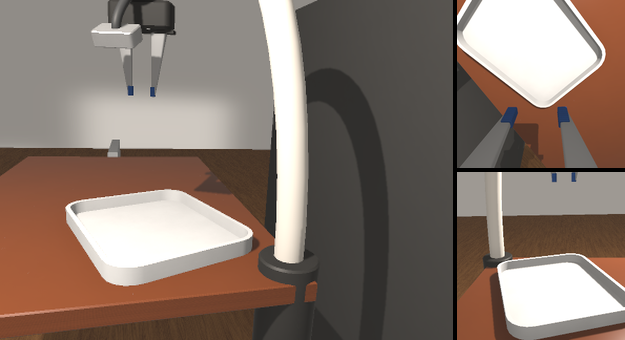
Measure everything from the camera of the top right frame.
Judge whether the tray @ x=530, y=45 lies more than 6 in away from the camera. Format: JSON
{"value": true}
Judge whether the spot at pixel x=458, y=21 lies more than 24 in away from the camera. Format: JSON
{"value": false}
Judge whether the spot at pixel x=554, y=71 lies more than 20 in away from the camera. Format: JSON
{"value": false}
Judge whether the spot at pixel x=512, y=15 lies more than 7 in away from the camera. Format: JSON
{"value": true}
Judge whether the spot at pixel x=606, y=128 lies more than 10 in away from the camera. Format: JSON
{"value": true}
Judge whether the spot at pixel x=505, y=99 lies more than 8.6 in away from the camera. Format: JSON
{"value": true}
